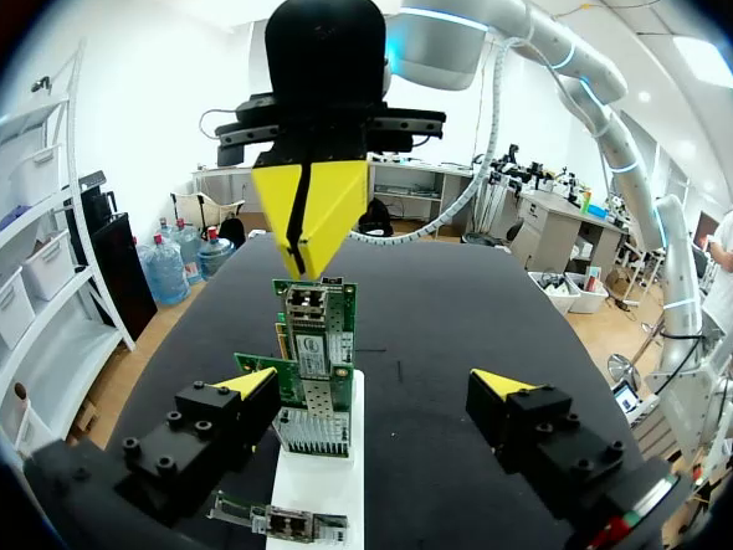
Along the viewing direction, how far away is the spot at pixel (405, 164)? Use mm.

2271

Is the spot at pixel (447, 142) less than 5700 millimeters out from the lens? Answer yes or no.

Yes

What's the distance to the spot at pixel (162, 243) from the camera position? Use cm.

133.8

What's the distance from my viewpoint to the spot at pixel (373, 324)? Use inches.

14.9

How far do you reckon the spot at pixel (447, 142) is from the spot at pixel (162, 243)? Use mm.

2784

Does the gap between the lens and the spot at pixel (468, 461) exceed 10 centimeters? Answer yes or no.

Yes

